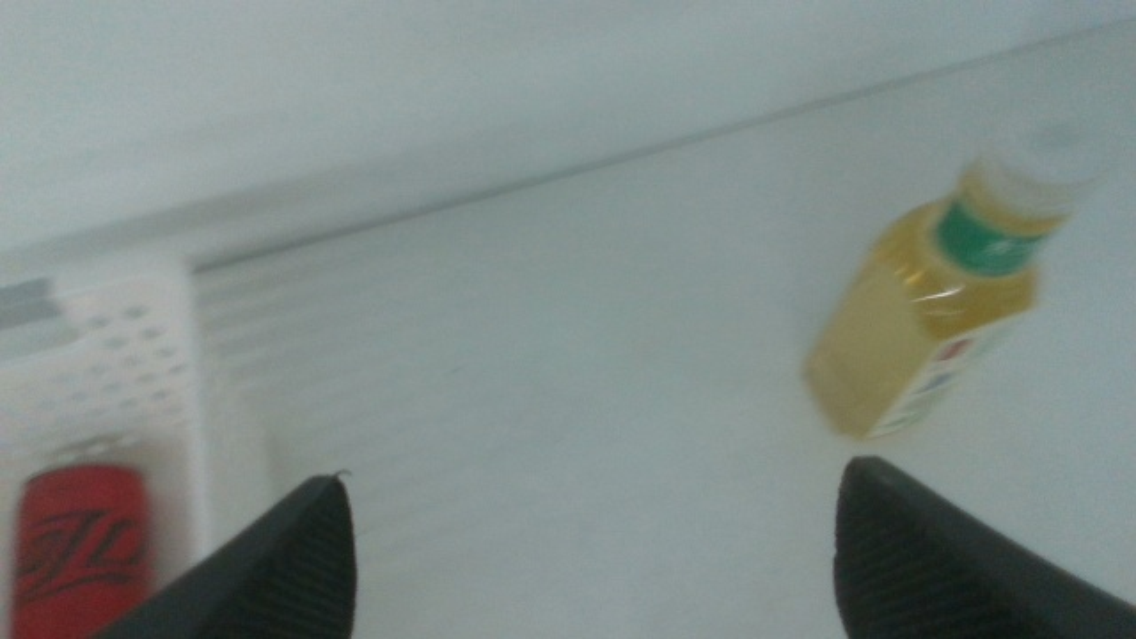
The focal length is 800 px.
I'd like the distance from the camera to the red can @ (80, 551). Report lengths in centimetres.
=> approximately 33.9 centimetres
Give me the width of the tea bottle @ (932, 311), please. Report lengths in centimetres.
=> approximately 6.3 centimetres
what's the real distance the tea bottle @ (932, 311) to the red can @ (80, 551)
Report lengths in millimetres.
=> approximately 372 millimetres
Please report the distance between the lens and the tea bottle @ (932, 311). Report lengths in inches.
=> approximately 13.3 inches
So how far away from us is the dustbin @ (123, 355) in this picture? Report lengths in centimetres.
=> approximately 35.3 centimetres
